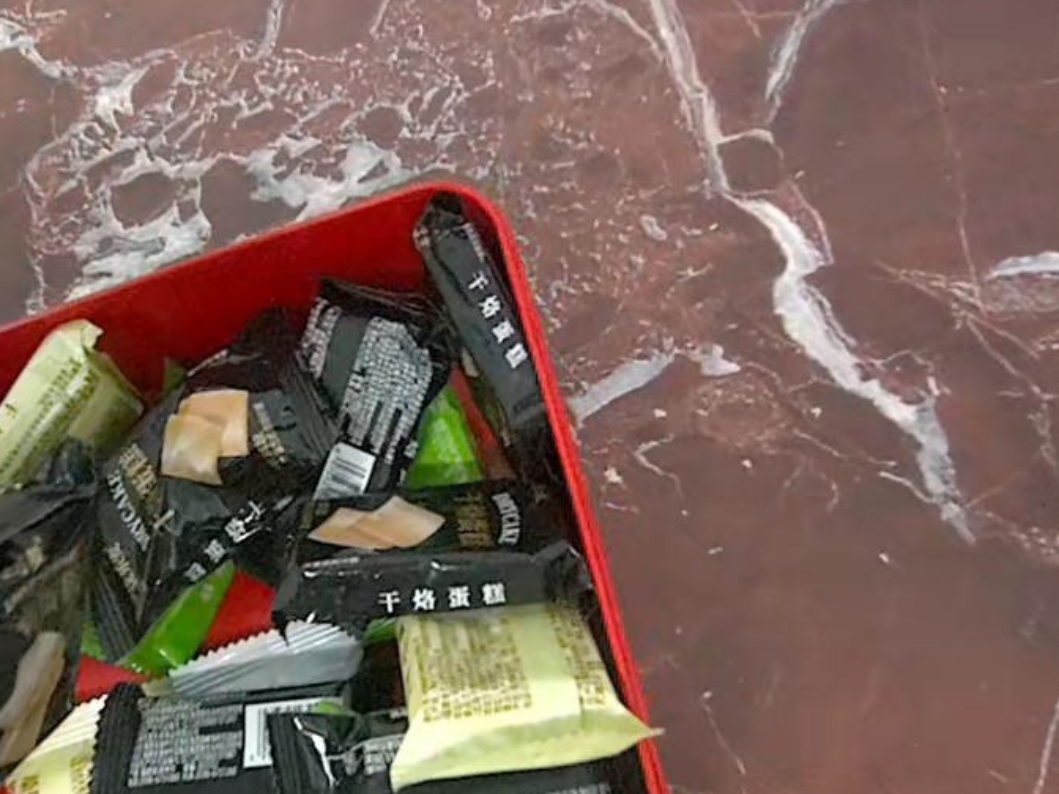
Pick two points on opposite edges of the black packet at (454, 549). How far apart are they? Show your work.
True span: about 6.4 cm
Endpoints: (290, 575), (564, 532)
Span in pixels = sqrt((564 - 290)^2 + (575 - 532)^2) = 277 px
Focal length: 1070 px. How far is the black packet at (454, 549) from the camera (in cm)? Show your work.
Depth = focal length * true span / span in pixels = 1070 * 6.4 / 277 = 24.7 cm
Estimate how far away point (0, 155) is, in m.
0.401
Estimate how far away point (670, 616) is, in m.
0.290
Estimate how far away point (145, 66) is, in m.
0.398
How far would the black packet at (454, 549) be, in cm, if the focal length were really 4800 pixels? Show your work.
Depth = focal length * true span / span in pixels = 4800 * 6.4 / 277 = 110.9 cm
